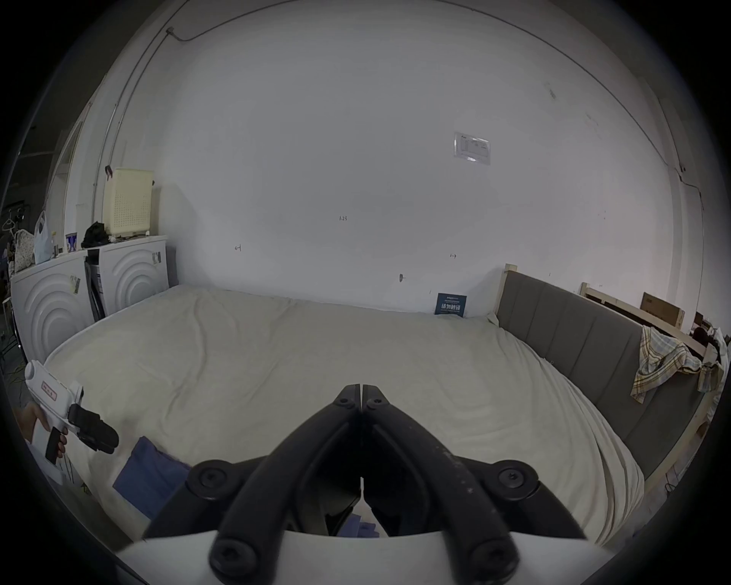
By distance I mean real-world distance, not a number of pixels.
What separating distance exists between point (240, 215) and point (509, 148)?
5.423 feet

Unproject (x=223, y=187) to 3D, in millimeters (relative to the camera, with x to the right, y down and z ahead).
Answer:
(-878, -655, 1044)

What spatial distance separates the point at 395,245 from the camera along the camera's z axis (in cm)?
110.1

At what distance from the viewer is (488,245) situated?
1.069 metres

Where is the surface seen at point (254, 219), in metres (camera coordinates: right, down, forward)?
(-0.641, -0.421, 1.095)

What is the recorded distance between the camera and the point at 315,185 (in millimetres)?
1035

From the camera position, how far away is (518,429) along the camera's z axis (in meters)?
0.366

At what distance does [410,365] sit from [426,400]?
160 millimetres

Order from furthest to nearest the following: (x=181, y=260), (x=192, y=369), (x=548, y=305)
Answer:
(x=181, y=260), (x=548, y=305), (x=192, y=369)

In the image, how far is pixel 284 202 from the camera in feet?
3.492

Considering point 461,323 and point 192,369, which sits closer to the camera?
point 192,369

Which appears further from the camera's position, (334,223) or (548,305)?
(334,223)

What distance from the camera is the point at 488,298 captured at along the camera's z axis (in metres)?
1.147

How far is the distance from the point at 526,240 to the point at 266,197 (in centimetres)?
154.2

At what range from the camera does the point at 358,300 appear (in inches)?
46.71

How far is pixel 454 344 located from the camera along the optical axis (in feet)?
2.575

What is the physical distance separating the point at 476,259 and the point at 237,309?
4.110 feet

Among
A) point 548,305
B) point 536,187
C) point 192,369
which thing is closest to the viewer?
point 192,369

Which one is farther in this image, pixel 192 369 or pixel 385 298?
pixel 385 298

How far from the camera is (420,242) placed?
1090 mm

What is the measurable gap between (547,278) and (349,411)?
157.0 centimetres

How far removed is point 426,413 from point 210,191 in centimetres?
159.3

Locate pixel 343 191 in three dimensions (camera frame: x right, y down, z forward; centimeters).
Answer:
(-11.5, -53.0, 103.9)
